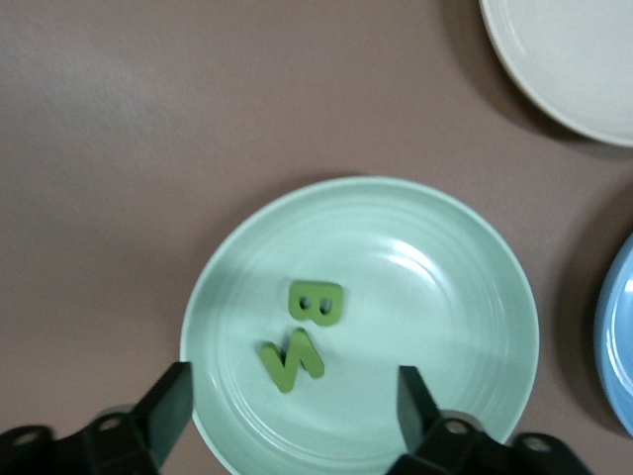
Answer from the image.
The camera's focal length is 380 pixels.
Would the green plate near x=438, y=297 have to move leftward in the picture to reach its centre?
yes
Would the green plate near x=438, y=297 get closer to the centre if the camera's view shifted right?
yes
